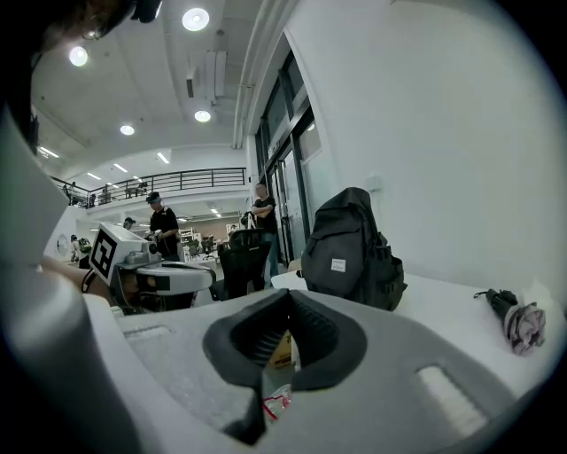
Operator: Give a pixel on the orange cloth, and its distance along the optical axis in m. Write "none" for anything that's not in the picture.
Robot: none
Operator: How far into the scene is the point at column 198, row 218, counting from the camera? Tell me briefly.
Robot: 6.81 metres from the camera.
Operator: Using depth, how far is the point at column 283, row 228 from the point at column 171, row 193? Tell me briefly.
Robot: roughly 4.93 metres
Operator: Give the pixel coordinates of the black backpack. Write "none" for anything that's not in the picture.
Robot: column 349, row 248
